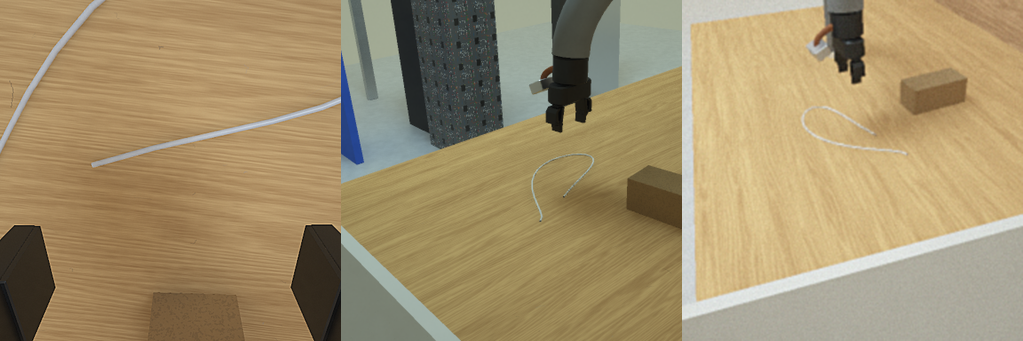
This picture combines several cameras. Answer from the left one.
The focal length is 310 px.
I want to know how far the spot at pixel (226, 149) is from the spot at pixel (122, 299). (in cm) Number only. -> 17.6
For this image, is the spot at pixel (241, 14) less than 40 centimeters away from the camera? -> Yes
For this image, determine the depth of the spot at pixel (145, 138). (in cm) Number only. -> 21.6
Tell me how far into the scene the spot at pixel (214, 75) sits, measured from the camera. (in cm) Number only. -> 19.5
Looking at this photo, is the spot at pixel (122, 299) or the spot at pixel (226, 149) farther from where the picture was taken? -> spot at pixel (122, 299)
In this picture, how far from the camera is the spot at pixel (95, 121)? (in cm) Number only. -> 21.2
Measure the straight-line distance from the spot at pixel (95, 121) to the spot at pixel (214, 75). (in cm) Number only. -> 8.6
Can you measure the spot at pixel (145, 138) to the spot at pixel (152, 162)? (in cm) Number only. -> 1.9
